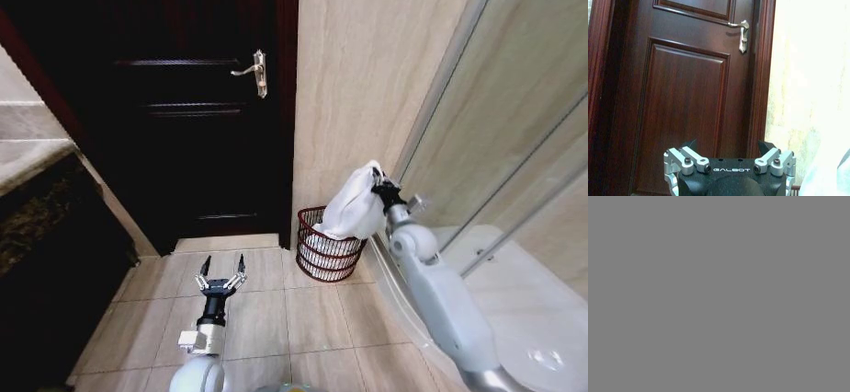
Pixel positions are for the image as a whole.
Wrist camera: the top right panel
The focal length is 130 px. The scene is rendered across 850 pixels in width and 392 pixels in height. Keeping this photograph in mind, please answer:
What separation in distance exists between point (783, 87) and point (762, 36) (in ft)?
0.727

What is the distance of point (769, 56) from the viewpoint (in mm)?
658

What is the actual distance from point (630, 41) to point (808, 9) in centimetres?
96.0

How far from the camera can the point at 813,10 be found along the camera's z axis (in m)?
0.723

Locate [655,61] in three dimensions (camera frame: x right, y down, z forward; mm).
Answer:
(-349, -151, 709)

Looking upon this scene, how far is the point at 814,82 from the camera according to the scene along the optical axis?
2.298ft

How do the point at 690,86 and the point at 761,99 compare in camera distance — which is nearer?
the point at 761,99

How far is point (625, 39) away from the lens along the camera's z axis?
0.688 meters

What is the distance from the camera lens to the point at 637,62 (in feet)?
2.283

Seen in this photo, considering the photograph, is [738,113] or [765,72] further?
[738,113]

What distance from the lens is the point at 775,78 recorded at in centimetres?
67.8

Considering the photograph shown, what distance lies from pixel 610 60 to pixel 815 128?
3.380 feet

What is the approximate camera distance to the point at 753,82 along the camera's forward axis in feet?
2.220

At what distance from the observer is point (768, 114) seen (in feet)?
2.175

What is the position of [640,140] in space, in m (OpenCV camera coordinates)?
(-0.418, 0.160, 0.684)

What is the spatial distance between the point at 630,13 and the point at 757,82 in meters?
0.713

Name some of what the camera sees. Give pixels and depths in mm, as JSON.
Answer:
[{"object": "silver door handle", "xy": [741, 35], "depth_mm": 761}]

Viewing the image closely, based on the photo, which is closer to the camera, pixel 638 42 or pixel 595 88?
pixel 595 88
